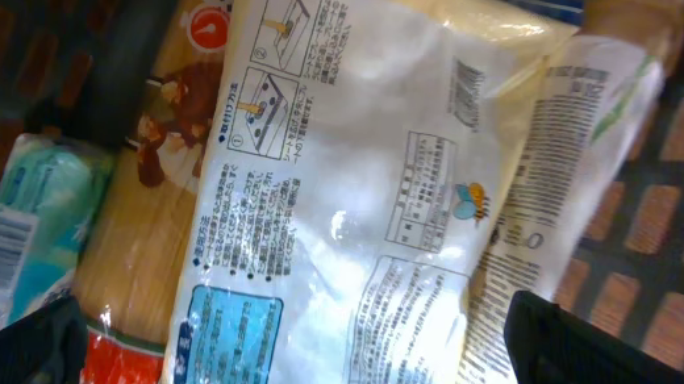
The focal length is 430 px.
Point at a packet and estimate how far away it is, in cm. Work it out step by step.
Position in the image: (383, 65)
Endpoints: (204, 163), (493, 216)
Apparent span = √((493 − 204)² + (216 − 163)²) = 294 px
Actual span ≈ 10.7 cm
Depth = focal length × actual span ÷ apparent span = 430 × 10.7 ÷ 294 = 15.6 cm
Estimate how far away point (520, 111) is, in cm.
16.5
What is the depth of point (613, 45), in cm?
15.7
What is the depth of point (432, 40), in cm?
15.9
